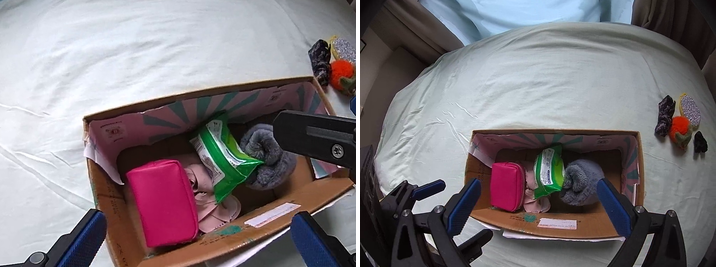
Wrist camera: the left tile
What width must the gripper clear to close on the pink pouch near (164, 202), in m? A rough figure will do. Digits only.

0.07

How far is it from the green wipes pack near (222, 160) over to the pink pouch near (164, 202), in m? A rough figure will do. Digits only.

0.08

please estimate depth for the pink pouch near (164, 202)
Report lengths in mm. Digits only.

237

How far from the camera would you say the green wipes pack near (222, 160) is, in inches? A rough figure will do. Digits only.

10

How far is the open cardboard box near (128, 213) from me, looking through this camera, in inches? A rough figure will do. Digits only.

10

